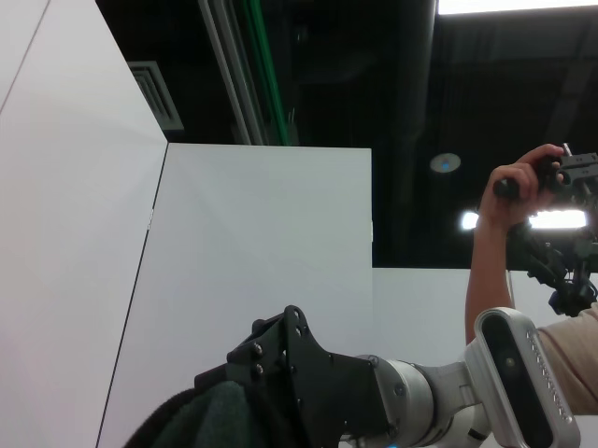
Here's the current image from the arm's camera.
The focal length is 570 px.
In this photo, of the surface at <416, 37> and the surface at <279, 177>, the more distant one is the surface at <416, 37>.
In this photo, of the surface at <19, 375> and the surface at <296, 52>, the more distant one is the surface at <296, 52>.
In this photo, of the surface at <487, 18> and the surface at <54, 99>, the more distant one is the surface at <487, 18>.
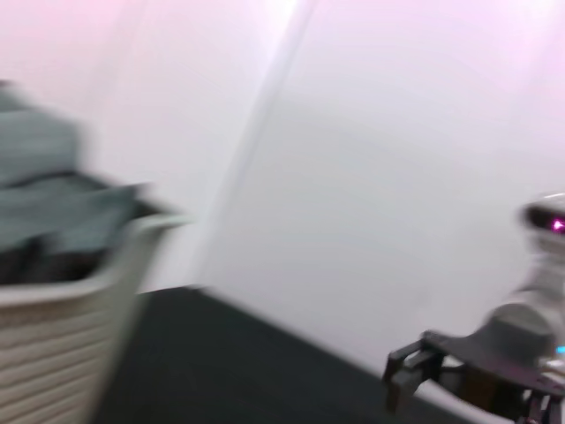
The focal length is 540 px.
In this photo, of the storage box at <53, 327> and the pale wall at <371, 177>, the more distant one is the pale wall.
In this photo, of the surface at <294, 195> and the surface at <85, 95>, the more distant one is the surface at <294, 195>.
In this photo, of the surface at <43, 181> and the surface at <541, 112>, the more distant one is the surface at <541, 112>.
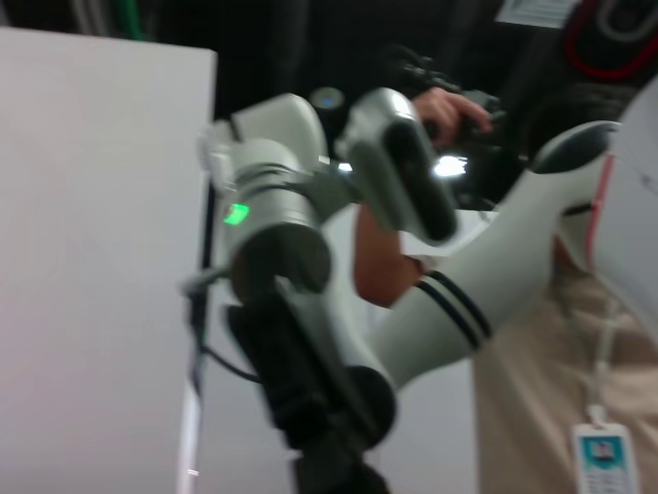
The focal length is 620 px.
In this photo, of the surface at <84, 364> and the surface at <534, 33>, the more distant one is the surface at <534, 33>.
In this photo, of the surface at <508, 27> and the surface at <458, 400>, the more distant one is the surface at <508, 27>.
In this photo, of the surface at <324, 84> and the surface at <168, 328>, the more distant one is the surface at <324, 84>.
